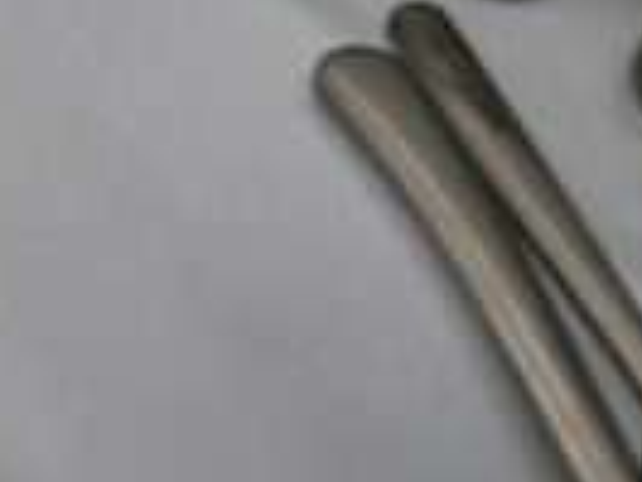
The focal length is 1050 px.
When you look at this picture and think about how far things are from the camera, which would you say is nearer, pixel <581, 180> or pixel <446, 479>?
Pixel <446, 479>
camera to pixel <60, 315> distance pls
16.9cm
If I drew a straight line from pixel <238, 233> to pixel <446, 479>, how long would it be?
5.5cm
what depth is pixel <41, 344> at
16.5cm
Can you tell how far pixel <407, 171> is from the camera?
19.2cm
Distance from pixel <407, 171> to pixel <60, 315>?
6.6cm
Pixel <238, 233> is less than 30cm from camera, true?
Yes
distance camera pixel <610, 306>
17.9cm
